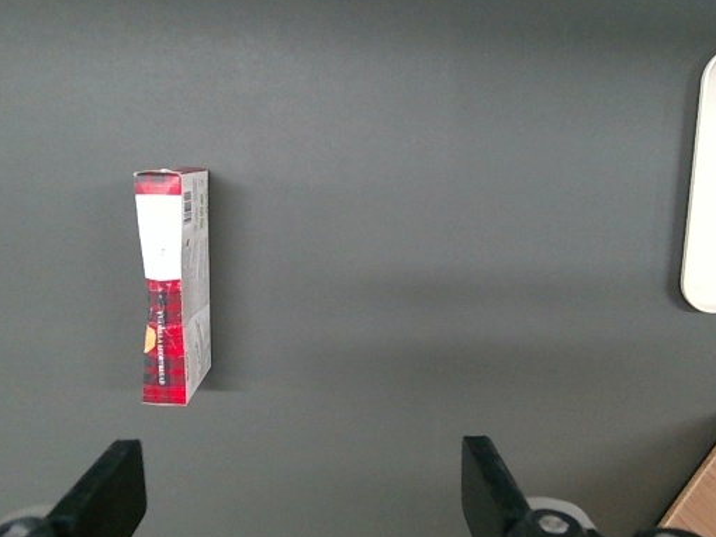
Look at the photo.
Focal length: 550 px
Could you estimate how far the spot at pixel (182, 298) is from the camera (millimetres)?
roughly 452 mm
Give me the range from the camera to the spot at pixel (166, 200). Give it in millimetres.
roughly 429 mm
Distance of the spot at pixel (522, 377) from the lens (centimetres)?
roughly 57.9 cm
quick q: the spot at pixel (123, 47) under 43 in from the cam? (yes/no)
yes
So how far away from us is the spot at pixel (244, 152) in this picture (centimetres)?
roughly 52.4 cm
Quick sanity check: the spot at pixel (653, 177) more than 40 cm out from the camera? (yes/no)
yes
